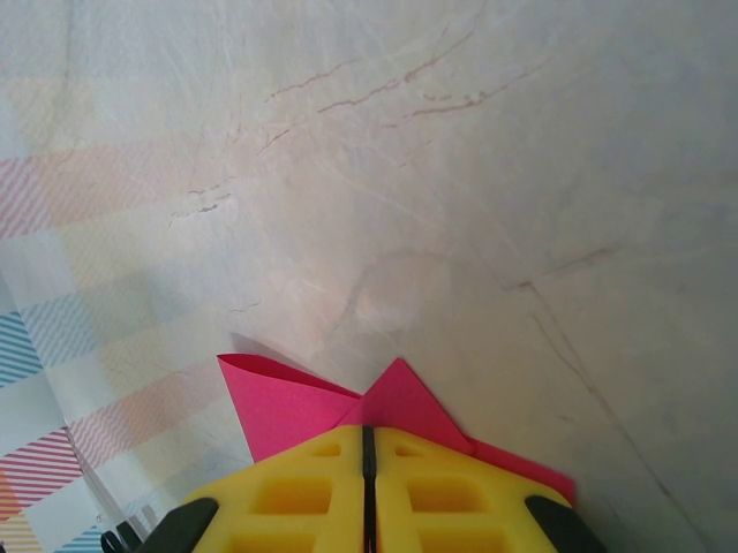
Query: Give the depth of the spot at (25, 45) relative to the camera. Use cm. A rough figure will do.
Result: 17
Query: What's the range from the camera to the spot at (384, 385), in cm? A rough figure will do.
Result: 8
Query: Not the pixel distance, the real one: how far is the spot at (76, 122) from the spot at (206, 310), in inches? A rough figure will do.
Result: 3
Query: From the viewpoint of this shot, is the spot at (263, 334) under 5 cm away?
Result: no
